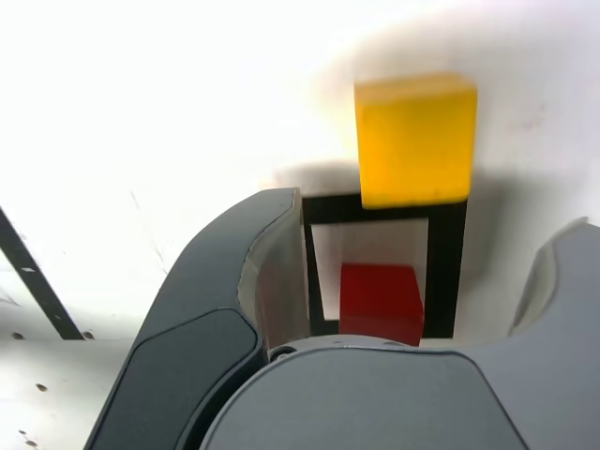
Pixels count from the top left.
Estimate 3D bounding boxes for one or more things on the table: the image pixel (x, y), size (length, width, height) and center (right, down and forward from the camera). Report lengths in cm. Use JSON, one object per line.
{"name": "yellow cube", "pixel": [415, 136], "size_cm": [4.2, 3.9, 4.0], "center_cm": [4.4, -3.6, 14.8]}
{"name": "red cube", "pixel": [380, 301], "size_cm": [3.9, 1.7, 4.2], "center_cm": [4.1, 3.8, 19.2]}

